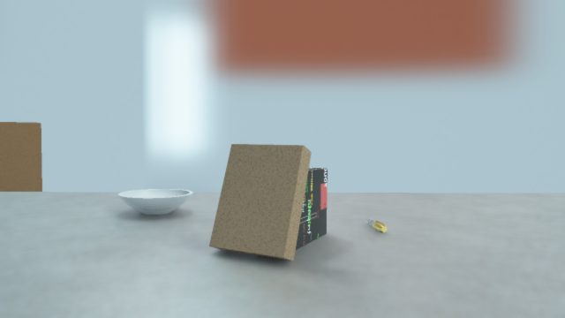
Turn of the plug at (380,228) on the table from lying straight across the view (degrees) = 81
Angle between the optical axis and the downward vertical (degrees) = 87
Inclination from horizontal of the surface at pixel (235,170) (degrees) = 69
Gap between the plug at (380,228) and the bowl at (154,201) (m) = 0.244
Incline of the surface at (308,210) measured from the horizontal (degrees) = 90
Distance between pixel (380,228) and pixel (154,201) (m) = 0.290
